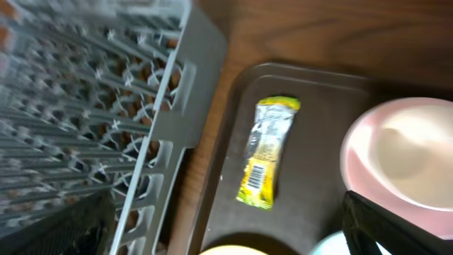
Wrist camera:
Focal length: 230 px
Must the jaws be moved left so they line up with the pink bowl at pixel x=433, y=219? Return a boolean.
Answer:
false
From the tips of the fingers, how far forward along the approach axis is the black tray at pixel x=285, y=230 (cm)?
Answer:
That'd be 12.5 cm.
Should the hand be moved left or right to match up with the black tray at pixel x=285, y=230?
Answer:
Pretty sure it's right.
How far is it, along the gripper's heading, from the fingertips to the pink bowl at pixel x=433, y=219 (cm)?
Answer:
Roughly 7.9 cm ahead of the tips.
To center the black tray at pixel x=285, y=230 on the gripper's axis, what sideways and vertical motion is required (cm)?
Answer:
It's 7.2 cm to the right and 15.5 cm down.
